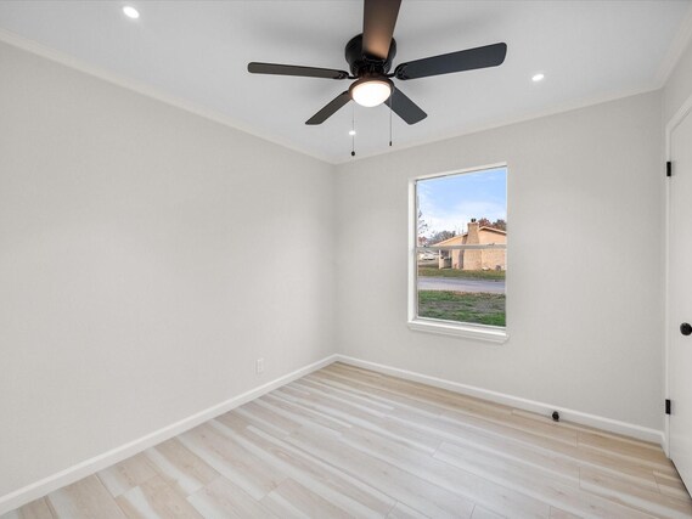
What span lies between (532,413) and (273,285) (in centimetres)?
267

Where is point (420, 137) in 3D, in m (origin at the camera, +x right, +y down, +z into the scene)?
(0.77, -1.29, 3.39)

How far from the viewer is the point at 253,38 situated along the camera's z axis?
1791 mm

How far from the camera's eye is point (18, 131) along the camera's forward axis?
66.6 inches

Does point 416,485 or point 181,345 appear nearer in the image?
point 416,485

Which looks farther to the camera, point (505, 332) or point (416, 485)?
point (505, 332)

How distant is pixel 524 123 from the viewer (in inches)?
114

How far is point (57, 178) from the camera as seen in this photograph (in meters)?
1.83

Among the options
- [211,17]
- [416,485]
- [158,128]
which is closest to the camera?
[211,17]

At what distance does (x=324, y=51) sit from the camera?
1935mm

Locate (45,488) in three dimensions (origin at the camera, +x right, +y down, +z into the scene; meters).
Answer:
(-1.79, 1.36, 1.77)

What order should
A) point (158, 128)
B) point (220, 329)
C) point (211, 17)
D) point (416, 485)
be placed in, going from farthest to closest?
point (220, 329) > point (158, 128) > point (416, 485) > point (211, 17)

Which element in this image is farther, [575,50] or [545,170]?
[545,170]

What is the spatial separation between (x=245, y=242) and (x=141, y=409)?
5.11ft

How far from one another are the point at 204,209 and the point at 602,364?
3.46 m

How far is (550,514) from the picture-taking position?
1.77m

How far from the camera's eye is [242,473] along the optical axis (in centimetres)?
202

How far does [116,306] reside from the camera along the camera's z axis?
2.09m

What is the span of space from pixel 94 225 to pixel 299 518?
218 centimetres

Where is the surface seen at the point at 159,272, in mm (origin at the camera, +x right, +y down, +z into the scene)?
(-1429, 103, 2331)

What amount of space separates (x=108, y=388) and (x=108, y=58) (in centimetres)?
215

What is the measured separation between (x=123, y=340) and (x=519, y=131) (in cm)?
364

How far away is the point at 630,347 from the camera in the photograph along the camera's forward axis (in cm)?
250
